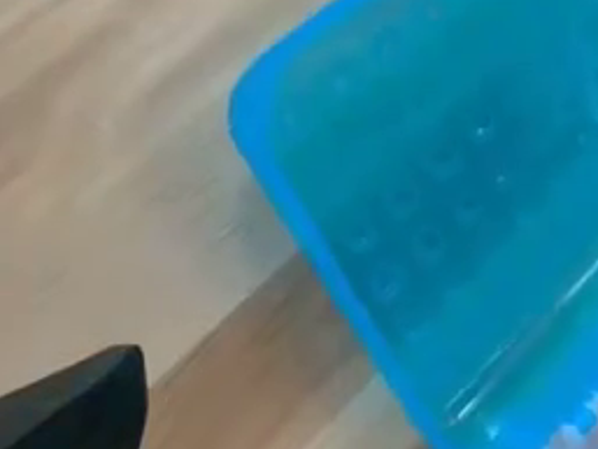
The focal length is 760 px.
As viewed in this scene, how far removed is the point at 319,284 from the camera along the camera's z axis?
211 mm

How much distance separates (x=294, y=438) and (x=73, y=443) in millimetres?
133

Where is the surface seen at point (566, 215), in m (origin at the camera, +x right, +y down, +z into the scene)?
(0.090, -0.003, 0.247)

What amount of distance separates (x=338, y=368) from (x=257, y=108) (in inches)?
3.07

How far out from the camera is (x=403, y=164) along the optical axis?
0.712 ft

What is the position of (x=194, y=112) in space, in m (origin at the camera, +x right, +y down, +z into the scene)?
(-0.026, -0.028, 0.193)

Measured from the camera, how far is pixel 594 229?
25.3cm

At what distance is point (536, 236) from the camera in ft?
0.794

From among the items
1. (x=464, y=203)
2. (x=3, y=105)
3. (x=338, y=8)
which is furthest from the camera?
(x=464, y=203)

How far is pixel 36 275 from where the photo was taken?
17.9cm

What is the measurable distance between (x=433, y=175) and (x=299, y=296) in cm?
5.4

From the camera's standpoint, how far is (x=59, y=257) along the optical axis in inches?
7.13

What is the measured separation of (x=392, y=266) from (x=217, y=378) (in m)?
0.058

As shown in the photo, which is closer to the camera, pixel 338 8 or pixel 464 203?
pixel 338 8

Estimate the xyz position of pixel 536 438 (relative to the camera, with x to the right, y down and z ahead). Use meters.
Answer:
(0.067, 0.061, 0.206)

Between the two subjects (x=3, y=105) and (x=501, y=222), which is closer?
(x=3, y=105)

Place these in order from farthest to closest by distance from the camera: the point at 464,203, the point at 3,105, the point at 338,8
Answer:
the point at 464,203 > the point at 338,8 > the point at 3,105

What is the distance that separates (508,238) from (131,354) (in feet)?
0.526

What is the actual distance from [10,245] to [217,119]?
0.058 m

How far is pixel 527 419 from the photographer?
0.711ft

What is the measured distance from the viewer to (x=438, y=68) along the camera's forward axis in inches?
8.68

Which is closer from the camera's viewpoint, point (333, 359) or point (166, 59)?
point (166, 59)

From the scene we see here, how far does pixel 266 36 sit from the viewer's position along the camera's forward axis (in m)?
0.200
